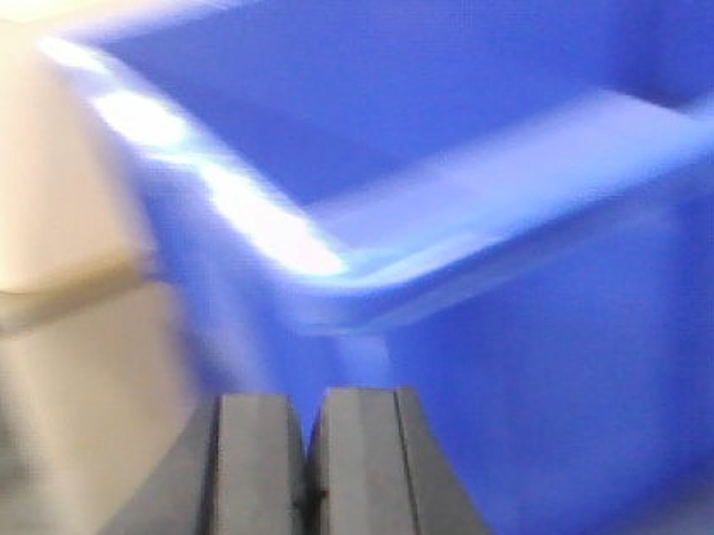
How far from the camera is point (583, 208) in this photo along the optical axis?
245 mm

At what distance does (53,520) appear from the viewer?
1.292ft

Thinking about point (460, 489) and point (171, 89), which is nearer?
point (460, 489)

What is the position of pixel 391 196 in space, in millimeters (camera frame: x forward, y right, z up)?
(610, 25, 51)

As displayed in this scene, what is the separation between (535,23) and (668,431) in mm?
376

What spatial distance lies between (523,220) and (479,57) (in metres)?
0.393

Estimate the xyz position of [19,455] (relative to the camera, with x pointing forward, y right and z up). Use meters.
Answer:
(0.436, -0.177, -0.099)

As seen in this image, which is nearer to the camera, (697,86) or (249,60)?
(249,60)

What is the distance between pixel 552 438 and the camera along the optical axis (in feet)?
0.960

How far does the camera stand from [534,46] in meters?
0.622

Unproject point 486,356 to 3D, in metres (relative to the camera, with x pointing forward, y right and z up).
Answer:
(0.257, 0.039, -0.027)

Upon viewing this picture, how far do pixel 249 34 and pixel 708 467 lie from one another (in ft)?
1.150

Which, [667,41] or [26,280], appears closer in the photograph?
[26,280]

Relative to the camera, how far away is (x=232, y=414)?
10.6 cm

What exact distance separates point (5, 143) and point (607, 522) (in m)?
0.407

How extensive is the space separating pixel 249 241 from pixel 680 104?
53.2cm

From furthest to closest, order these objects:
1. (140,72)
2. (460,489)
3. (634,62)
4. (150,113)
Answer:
(634,62), (140,72), (150,113), (460,489)

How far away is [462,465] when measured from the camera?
0.274 metres

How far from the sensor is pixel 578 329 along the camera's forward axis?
273 millimetres

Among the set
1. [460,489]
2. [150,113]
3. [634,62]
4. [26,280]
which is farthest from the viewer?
[634,62]

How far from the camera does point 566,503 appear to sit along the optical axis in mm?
314

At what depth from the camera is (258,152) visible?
55.2 cm

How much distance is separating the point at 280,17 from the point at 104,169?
0.155 metres
